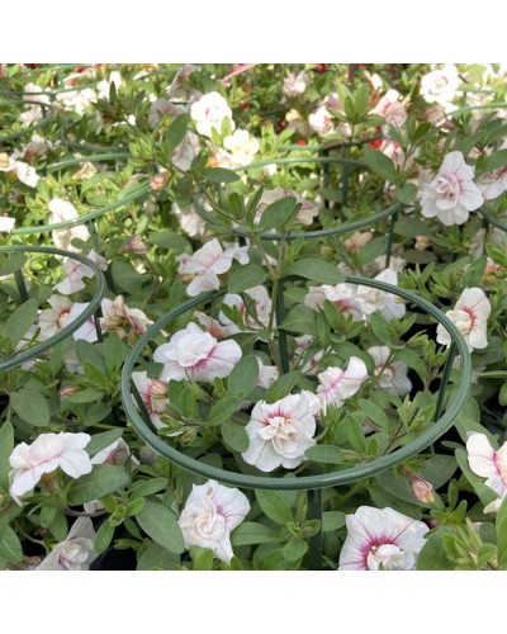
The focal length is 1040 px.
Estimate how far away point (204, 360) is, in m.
0.536
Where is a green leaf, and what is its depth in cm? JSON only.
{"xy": [98, 483], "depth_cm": 47.0}
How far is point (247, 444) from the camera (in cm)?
48.8
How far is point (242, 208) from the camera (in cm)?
56.5
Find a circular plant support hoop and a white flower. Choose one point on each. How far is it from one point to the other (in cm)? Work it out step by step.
Circular plant support hoop: pixel (322, 477), depth ≈ 40.2 cm
White flower: pixel (382, 540), depth ≈ 46.8 cm
Difference across the image ≈ 5.0 cm
Depth difference = 46.8 − 40.2 = 6.6 cm
Distance = √(difference across the image² + depth difference²) = √(5.0² + 6.6²) = 8.3 cm
